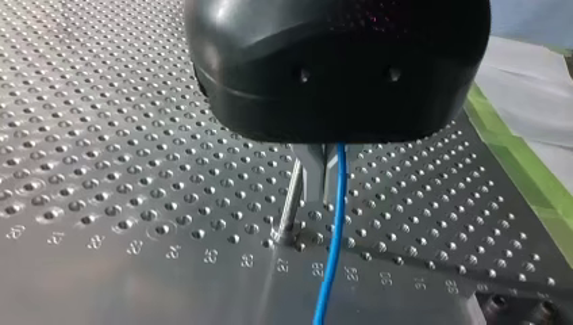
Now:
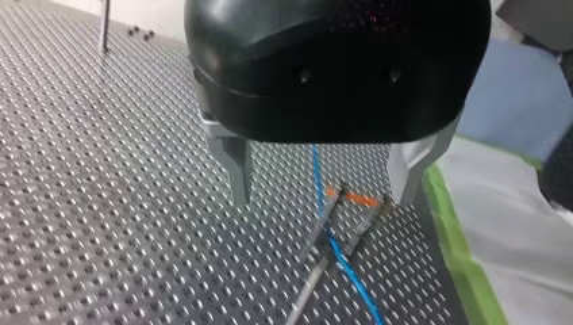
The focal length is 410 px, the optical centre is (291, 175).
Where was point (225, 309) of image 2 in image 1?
[211, 186]
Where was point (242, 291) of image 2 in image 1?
[232, 169]
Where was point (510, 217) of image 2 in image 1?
[543, 97]
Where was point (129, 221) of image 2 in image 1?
[86, 108]
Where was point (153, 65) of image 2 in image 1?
out of view
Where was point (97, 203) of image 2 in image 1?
[47, 93]
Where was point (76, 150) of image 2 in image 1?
[23, 48]
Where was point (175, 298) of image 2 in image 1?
[146, 178]
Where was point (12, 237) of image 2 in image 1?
out of view
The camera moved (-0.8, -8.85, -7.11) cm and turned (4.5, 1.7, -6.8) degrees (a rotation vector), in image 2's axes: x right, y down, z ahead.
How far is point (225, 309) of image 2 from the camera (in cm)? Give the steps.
Same point in image 1: (211, 186)
Lens distortion: small
Corrected for the turn = (211, 186) rotated by (-4.5, -1.7, 6.8) degrees = (195, 208)
Shift in y = 208 − 309 = -101 px
Pixels from centre = 208 − 175 = 33 px
Depth = (focal length × move down − pixels from centre × move ahead) / shift = (410 × (-8.85) − 33 × (-7.11)) / (-101) = (-3628.5 − (-234.63)) / (-101) = -3393.87 / (-101) = 33.6 cm
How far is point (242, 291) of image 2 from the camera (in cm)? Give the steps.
Same point in image 1: (232, 169)
Lens distortion: small
Corrected for the turn = (232, 169) rotated by (-4.5, -1.7, 6.8) degrees = (219, 193)
Shift in y = 193 − 291 = -98 px
Pixels from centre = 193 − 175 = 18 px
Depth = (focal length × move down − pixels from centre × move ahead) / shift = (410 × (-8.85) − 18 × (-7.11)) / (-98) = (-3628.5 − (-127.98)) / (-98) = -3500.52 / (-98) = 35.7 cm
